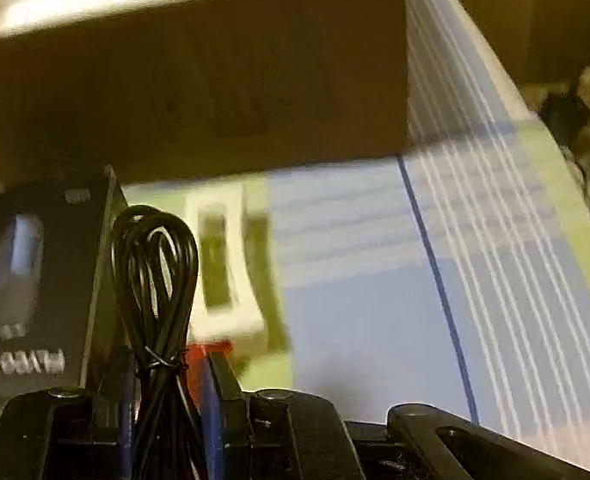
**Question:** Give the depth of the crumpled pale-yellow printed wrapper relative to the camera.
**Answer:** Not in view

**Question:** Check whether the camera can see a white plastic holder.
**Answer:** Yep

